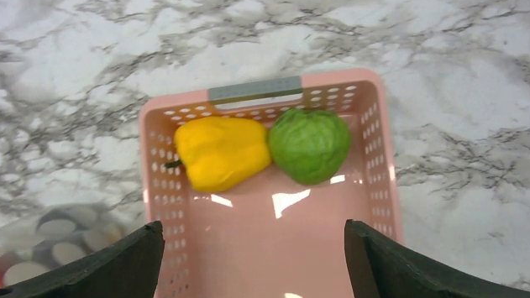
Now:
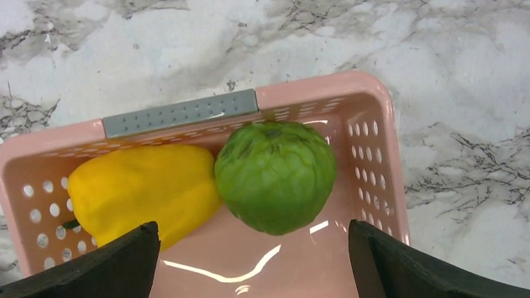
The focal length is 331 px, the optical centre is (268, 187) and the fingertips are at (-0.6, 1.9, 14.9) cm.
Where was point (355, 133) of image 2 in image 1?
[365, 120]
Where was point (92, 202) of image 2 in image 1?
[191, 142]
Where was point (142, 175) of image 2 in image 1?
[223, 130]
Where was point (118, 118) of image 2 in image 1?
[217, 89]
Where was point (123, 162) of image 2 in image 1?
[212, 122]
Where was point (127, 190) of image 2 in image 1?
[212, 138]
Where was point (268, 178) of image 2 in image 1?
[304, 133]
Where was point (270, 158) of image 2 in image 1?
[306, 121]
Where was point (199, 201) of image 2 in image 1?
[256, 154]
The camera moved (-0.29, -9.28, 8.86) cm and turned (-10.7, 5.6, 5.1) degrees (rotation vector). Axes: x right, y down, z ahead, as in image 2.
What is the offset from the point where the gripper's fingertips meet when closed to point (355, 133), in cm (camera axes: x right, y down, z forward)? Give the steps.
In image 1: (365, 120)
Lens distortion: small
Corrected for the turn = (365, 120) rotated by (10.7, -5.6, -5.1) degrees = (326, 47)
Shift in y = 47 - 133 = -86 px
Pixels from centre = 47 - 187 = -140 px
Depth = (focal length * move down - pixels from centre * move ahead) / shift = (331 * (-9.28) - (-140) * 8.86) / (-86) = (-3071.68 - (-1240.4)) / (-86) = -1831.28 / (-86) = 21.3 cm
Right of the camera = (x - centre x) * depth / focal length = (355 - 268) * 21.3 / 331 = 5.6 cm
Down from the camera = (y - centre y) * depth / focal length = (133 - 187) * 21.3 / 331 = -3.5 cm
From the fingertips = (right, down, depth) - fingertips = (5.6, -3.5, 21.3) - (-0.6, 1.9, 14.9) = (6.2, -5.4, 6.4) cm
Between the fingers? no
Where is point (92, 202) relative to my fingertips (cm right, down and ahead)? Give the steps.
In image 1: (191, 142)
Lens distortion: small
Corrected for the turn = (191, 142) rotated by (10.7, -5.6, -5.1) degrees = (145, 84)
Shift in y = 84 - 202 = -118 px
Pixels from centre = 84 - 187 = -103 px
Depth = (focal length * move down - pixels from centre * move ahead) / shift = (331 * (-9.28) - (-103) * 8.86) / (-118) = (-3071.68 - (-912.58)) / (-118) = -2159.1 / (-118) = 18.3 cm
Right of the camera = (x - centre x) * depth / focal length = (92 - 268) * 18.3 / 331 = -9.7 cm
Down from the camera = (y - centre y) * depth / focal length = (202 - 187) * 18.3 / 331 = 0.8 cm
From the fingertips = (right, down, depth) - fingertips = (-9.7, 0.8, 18.3) - (-0.6, 1.9, 14.9) = (-9.1, -1.1, 3.4) cm
Between the fingers? no
